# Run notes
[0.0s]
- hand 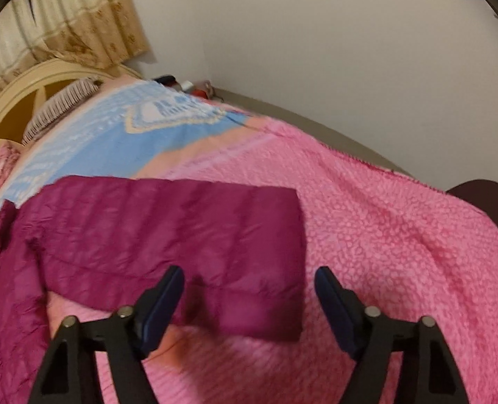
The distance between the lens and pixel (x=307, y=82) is 0.960 m.
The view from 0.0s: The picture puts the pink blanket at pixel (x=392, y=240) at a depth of 0.150 m.
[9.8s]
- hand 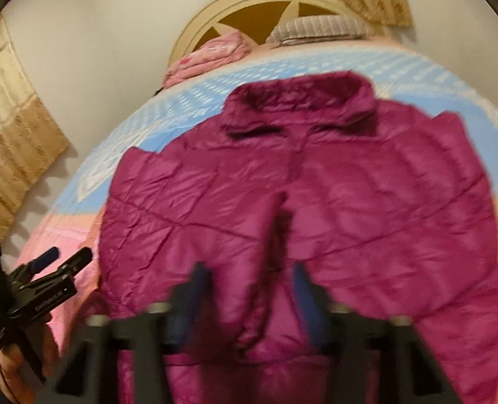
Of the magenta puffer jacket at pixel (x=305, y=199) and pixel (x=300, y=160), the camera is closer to the magenta puffer jacket at pixel (x=305, y=199).
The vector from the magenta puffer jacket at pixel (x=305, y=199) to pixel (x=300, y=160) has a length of 0.069 m.
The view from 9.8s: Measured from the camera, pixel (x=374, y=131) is 0.217 m away.
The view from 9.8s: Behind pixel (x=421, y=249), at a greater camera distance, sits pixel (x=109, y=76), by 1.374 m.
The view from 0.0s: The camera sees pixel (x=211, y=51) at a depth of 1.381 m.
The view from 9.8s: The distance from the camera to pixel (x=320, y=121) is 0.266 m.
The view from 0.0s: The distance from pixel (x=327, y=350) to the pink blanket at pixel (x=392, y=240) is 0.106 m.
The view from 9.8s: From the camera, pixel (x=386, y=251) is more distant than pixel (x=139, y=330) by 0.068 m.
